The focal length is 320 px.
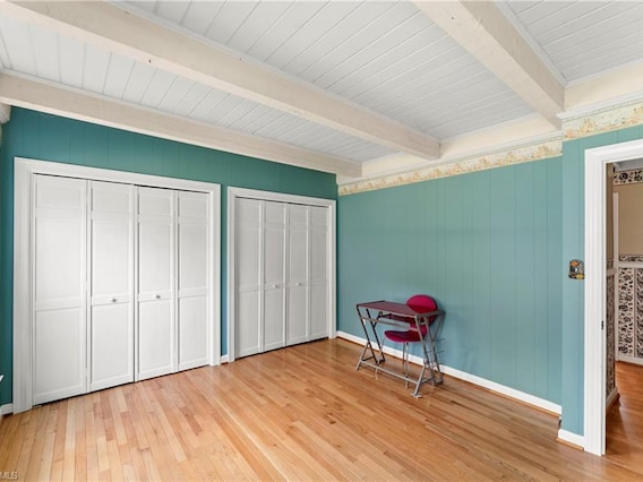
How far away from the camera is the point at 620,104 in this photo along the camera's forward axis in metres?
2.02

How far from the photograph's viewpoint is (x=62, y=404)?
2.93 meters

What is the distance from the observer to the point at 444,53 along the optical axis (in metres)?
1.88

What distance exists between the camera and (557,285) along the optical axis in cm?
268

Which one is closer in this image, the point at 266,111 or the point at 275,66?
the point at 275,66

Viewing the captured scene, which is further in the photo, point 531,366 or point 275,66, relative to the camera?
point 531,366

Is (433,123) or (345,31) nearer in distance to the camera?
(345,31)

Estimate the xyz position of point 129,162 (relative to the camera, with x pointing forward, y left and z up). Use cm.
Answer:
(331, 193, 80)

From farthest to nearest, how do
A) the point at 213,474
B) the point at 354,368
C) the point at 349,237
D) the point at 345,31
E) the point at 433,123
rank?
the point at 349,237 → the point at 354,368 → the point at 433,123 → the point at 213,474 → the point at 345,31

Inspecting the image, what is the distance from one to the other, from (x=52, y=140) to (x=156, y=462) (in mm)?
2809

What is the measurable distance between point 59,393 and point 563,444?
13.7 feet

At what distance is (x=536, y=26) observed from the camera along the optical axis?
162cm

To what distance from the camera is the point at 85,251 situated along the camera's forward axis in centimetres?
309

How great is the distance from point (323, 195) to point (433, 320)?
2400 mm

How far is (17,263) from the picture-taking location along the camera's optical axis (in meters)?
2.78

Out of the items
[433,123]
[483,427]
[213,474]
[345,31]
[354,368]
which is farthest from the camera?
[354,368]

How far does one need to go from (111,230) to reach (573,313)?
13.3ft

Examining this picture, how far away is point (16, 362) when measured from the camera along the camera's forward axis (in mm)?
2773

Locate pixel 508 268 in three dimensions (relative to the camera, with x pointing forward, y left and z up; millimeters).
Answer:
(3018, -1808, -266)

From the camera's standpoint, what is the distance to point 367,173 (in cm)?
448

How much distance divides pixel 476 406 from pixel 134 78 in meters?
3.79

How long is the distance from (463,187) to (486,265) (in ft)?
2.81

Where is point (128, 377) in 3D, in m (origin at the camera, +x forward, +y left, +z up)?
(3.34, 1.97, -1.39)
